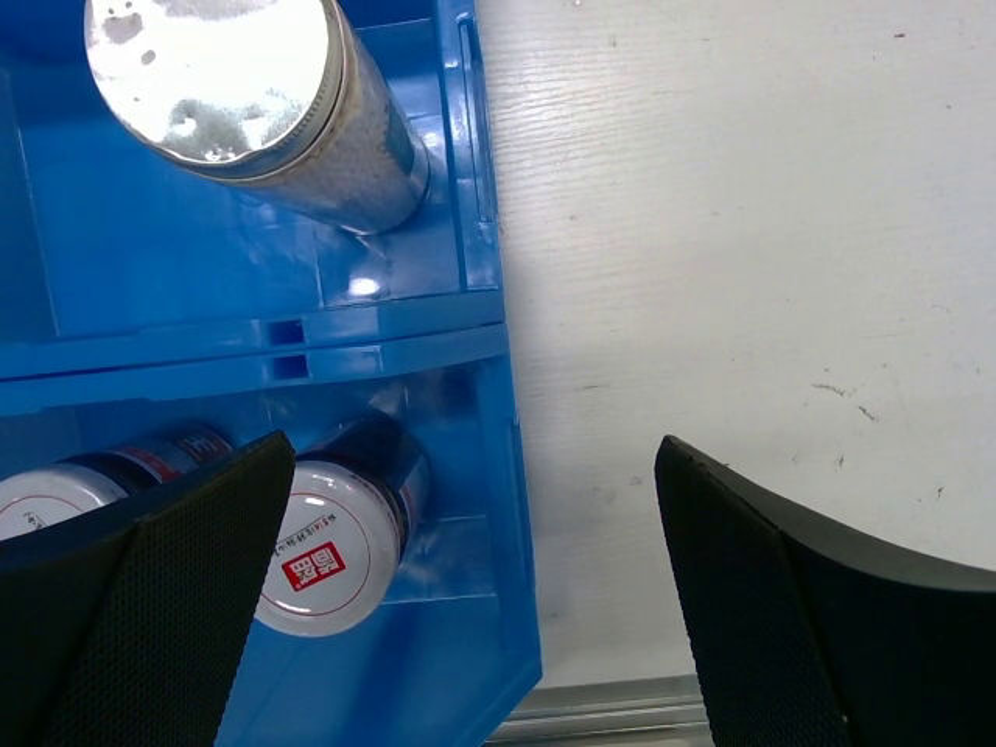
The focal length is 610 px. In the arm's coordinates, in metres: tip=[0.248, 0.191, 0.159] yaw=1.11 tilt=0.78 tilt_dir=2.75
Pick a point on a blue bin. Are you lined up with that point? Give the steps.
Blue bin: at (164, 296)
Going straight down, the gripper lands at: (497, 398)
Offset right in the picture ≈ -0.164 m
Offset up in the picture ≈ 0.041 m
Picture right, in the arm's axes = (cos(yaw), sin(yaw)) = (cos(1.11), sin(1.11)) = (0.445, 0.896)
Picture up, in the arm's axes = (-sin(yaw), cos(yaw)) = (-0.896, 0.445)
Move = offset right * picture right + offset up * picture up = -0.164 * (0.445, 0.896) + 0.041 * (-0.896, 0.445) = (-0.110, -0.129) m
New position = tip + move = (0.248, 0.191) + (-0.110, -0.129) = (0.138, 0.062) m
Length of the move = sqrt((-0.110)^2 + (-0.129)^2) = 0.170 m
Lined up (within 0.02 m)? 0.170 >= 0.02, so no
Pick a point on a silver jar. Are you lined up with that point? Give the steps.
Silver jar: at (260, 94)
Going straight down, the gripper lands at: (497, 398)
Offset right in the picture ≈ -0.048 m
Offset up in the picture ≈ 0.082 m
Picture right, in the arm's axes = (cos(yaw), sin(yaw)) = (cos(1.11), sin(1.11)) = (0.445, 0.896)
Picture up, in the arm's axes = (-sin(yaw), cos(yaw)) = (-0.896, 0.445)
Move = offset right * picture right + offset up * picture up = -0.048 * (0.445, 0.896) + 0.082 * (-0.896, 0.445) = (-0.095, -0.007) m
New position = tip + move = (0.248, 0.191) + (-0.095, -0.007) = (0.153, 0.184) m
Length of the move = sqrt((-0.095)^2 + (-0.007)^2) = 0.095 m
Lined up (within 0.02 m)? 0.095 >= 0.02, so no
